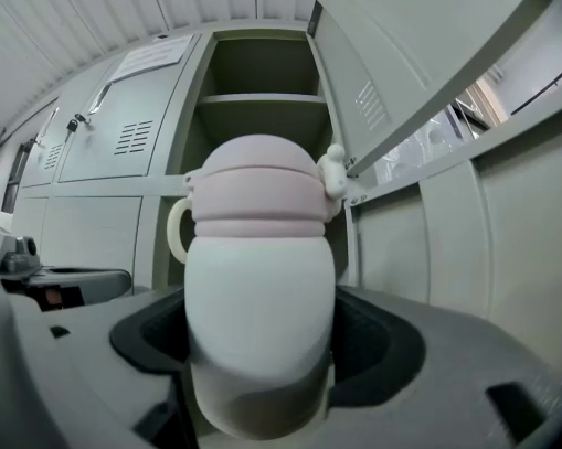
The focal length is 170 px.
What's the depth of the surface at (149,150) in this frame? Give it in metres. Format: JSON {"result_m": 0.19}
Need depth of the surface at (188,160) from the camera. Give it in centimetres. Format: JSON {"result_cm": 26}
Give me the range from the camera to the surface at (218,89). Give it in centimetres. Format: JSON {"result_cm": 41}
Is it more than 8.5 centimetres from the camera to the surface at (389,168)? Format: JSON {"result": true}
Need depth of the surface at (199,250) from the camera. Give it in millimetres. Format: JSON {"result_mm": 59}
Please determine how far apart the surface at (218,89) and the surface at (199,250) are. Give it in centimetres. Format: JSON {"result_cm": 59}
